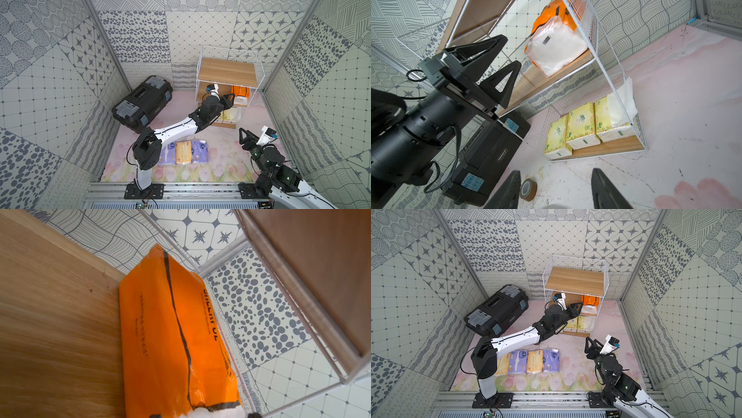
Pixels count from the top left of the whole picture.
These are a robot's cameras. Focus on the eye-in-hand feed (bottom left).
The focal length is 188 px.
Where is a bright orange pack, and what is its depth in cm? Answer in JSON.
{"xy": [171, 335], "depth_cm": 13.8}
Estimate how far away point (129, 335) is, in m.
0.163
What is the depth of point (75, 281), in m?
0.166
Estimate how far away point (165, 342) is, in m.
0.136
